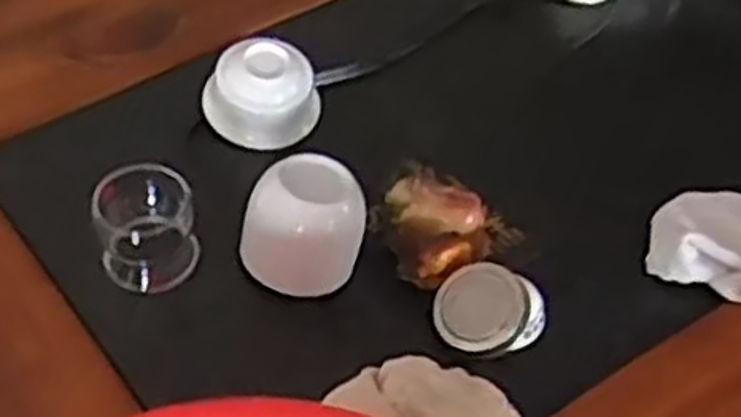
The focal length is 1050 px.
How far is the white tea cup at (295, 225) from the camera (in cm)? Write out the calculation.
Edges: (302, 153), (302, 298)
True size ~ 9.2 cm
Size in the image = 298 - 153 = 145 px
Distance from the camera = focal length * true size / size in the image = 1050 * 9.2 / 145 = 66.6 cm
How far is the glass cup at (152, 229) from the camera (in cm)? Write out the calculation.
Edges: (145, 162), (145, 295)
True size ~ 8.5 cm
Size in the image = 295 - 162 = 133 px
Distance from the camera = focal length * true size / size in the image = 1050 * 8.5 / 133 = 67.1 cm
